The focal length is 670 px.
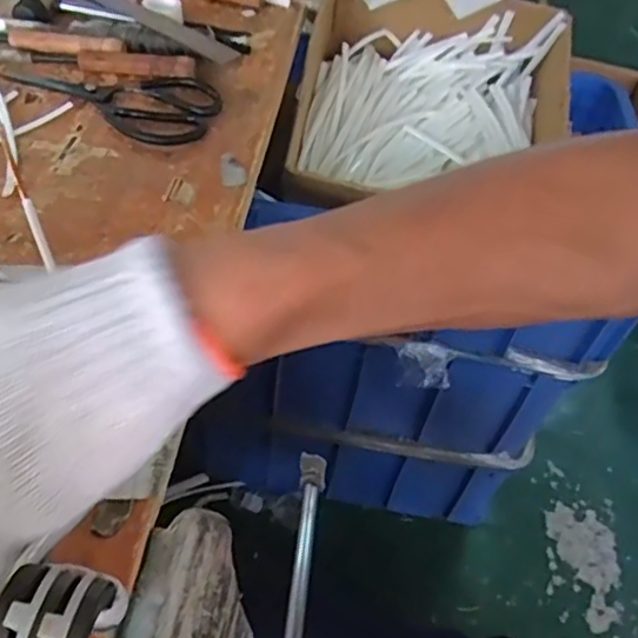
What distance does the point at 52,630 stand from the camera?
206 millimetres

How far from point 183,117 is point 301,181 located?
6.52 inches

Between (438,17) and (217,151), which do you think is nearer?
(217,151)

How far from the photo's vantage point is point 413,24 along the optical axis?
103.7cm

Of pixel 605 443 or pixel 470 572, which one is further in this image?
pixel 605 443

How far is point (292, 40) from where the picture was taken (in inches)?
33.74

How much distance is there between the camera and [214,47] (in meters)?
0.75

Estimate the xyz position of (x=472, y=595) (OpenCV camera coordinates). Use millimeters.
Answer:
(275, 494, 1215)

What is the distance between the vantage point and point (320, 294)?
8.47 inches

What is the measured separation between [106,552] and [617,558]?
3.916 ft

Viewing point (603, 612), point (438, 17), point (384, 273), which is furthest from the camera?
point (603, 612)

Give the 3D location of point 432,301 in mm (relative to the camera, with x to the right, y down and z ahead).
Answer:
(41, -6, 243)

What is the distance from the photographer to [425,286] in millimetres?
236

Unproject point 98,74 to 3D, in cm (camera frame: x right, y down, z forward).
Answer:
(-24.7, -27.3, 73.9)

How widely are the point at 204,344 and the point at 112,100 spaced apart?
0.59m

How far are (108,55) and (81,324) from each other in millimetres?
643

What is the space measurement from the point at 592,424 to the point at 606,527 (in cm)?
25.7

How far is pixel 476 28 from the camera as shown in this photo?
1.03 m

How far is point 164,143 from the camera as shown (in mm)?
659

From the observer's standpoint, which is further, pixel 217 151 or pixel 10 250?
pixel 217 151

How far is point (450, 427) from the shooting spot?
1.09 meters

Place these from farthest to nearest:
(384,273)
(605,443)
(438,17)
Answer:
(605,443) → (438,17) → (384,273)

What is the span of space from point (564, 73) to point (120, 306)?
3.014 feet
